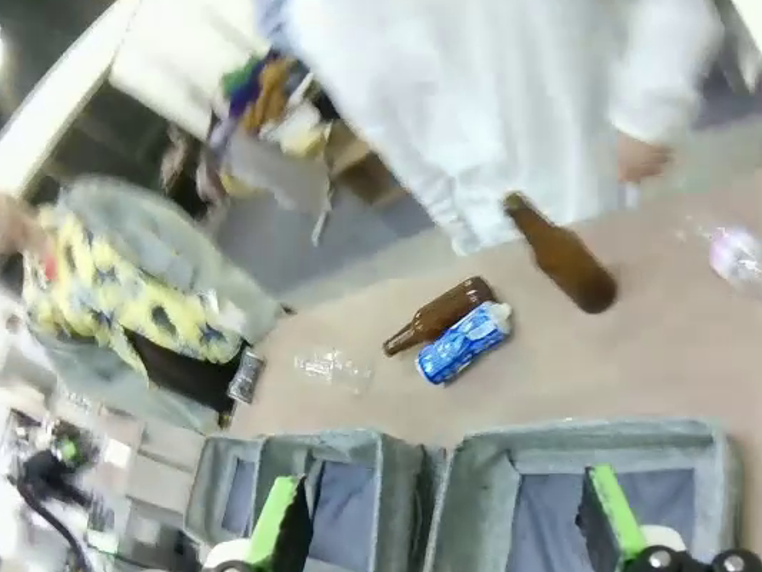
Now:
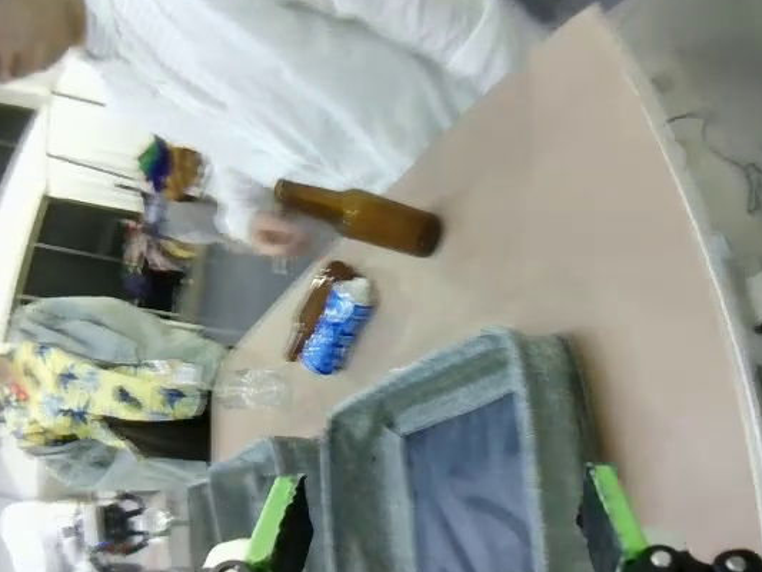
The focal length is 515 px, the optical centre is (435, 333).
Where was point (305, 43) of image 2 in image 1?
[557, 66]
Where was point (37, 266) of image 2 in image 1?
[69, 147]
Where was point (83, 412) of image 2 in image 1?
[114, 320]
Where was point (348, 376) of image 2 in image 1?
[451, 392]
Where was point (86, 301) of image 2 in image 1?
[150, 206]
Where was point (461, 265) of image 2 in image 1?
[630, 335]
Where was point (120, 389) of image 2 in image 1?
[159, 310]
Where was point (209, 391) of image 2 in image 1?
[248, 343]
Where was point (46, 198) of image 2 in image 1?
[103, 81]
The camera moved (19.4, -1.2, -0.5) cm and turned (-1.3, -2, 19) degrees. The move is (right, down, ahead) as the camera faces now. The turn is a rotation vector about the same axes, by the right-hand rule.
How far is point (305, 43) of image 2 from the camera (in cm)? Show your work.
Same point in image 1: (557, 66)
Lens distortion: too large to triangulate
Depth by eye ≈ 50.6 cm
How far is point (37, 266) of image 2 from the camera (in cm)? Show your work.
Same point in image 1: (69, 147)
Lens distortion: too large to triangulate
Depth by eye ≈ 432.1 cm
